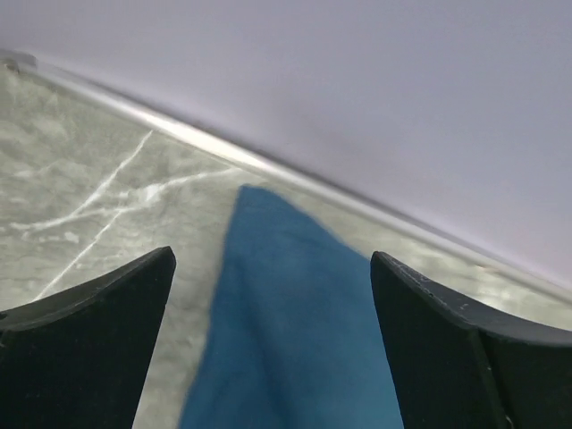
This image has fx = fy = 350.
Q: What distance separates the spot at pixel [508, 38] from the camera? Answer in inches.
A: 9.7 in, roughly.
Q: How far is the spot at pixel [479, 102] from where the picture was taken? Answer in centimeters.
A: The depth is 25.7 cm.
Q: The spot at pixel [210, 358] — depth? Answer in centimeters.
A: Close to 21.9 cm.
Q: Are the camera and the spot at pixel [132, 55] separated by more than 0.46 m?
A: No.
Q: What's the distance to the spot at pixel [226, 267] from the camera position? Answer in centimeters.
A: Approximately 23.5 cm.
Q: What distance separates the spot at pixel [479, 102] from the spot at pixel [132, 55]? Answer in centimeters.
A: ~25.7 cm
